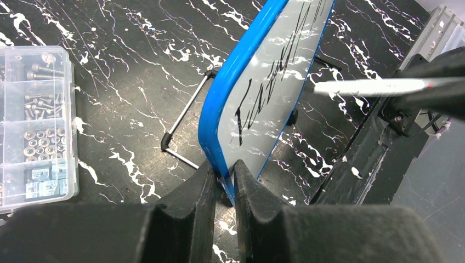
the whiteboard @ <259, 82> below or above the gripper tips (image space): above
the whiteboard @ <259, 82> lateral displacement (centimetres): 1.6 right
